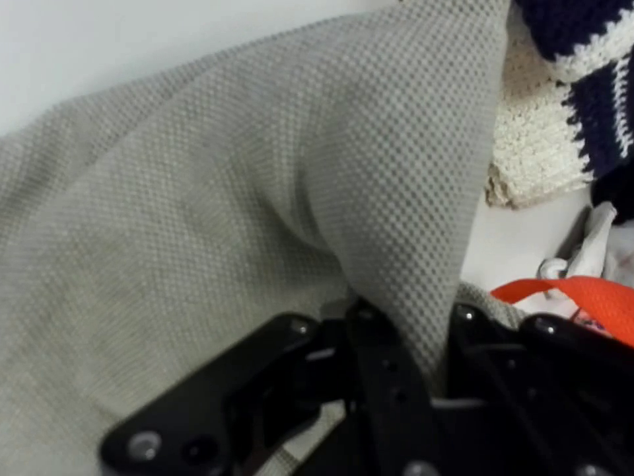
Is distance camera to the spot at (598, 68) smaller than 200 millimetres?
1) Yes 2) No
2) No
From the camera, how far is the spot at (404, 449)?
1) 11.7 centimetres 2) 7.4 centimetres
2) 7.4 centimetres
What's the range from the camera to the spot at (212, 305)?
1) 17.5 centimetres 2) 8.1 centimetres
1) 17.5 centimetres
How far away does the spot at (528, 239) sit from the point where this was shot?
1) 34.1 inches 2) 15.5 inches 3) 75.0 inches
2) 15.5 inches
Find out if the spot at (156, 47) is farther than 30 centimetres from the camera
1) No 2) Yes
1) No
